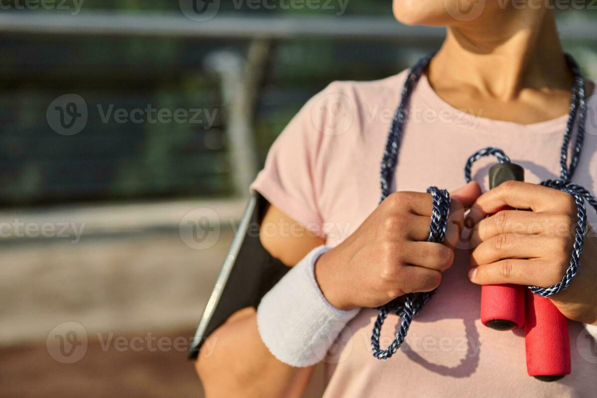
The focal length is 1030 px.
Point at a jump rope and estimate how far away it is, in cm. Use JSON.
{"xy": [501, 296], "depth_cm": 77.4}
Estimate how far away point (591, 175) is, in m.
0.865
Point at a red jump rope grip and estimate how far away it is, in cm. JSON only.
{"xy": [503, 296], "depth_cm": 77.4}
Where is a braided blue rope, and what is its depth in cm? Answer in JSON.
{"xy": [444, 200], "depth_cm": 77.7}
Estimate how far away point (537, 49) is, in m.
0.933
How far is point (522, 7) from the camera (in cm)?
90.0
